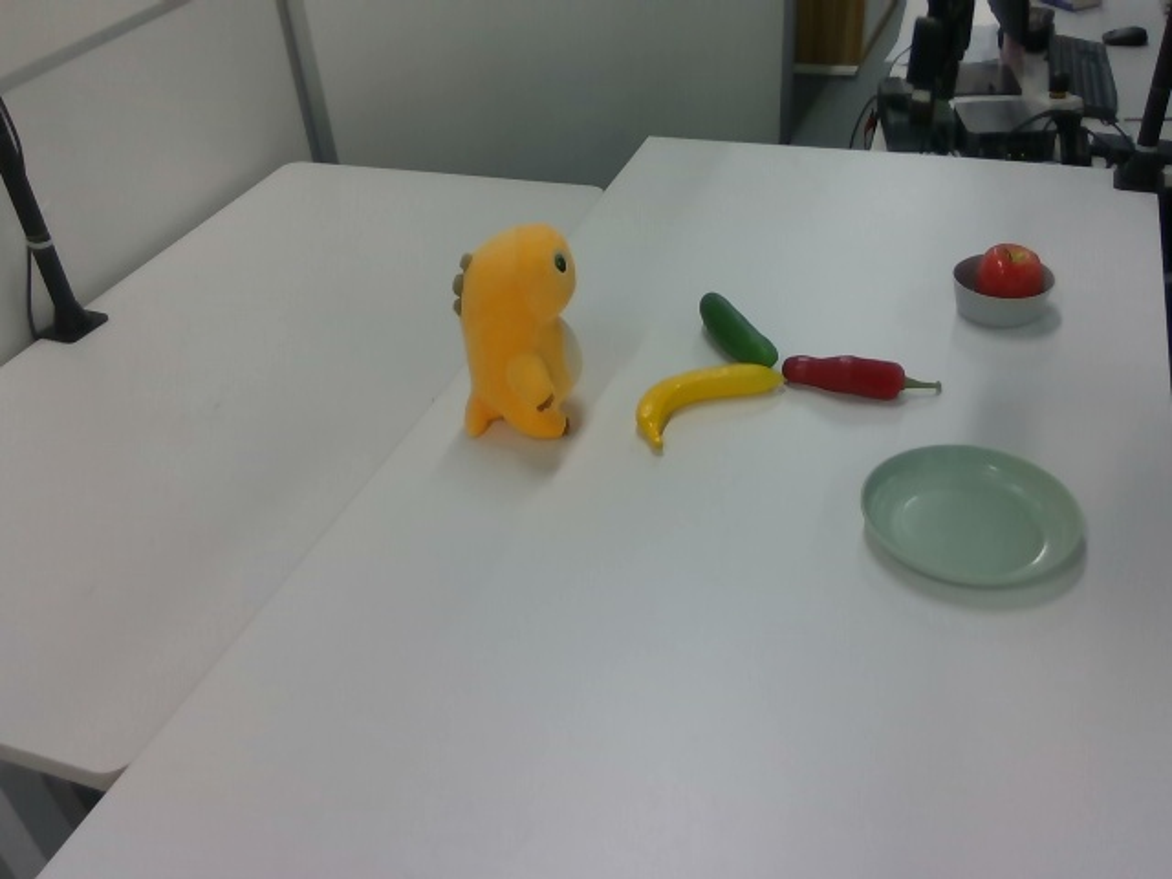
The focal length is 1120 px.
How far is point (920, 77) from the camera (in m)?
1.047
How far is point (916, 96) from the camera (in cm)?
107.4
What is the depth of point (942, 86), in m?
1.155
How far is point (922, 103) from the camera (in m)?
1.075
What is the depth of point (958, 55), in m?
1.130
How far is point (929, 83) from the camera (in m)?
1.045
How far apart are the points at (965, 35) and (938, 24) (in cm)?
10.0
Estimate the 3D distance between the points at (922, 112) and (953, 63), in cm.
10.0
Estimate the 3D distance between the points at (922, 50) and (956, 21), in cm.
5.9
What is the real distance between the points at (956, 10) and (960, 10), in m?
0.017
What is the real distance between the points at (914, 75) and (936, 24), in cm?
4.9
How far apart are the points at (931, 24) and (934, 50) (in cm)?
2.3
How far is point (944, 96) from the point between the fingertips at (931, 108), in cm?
4.3
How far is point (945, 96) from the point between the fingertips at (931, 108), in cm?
4.4
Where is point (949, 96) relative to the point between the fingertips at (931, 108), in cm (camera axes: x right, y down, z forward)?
2.7, -2.1, 2.7
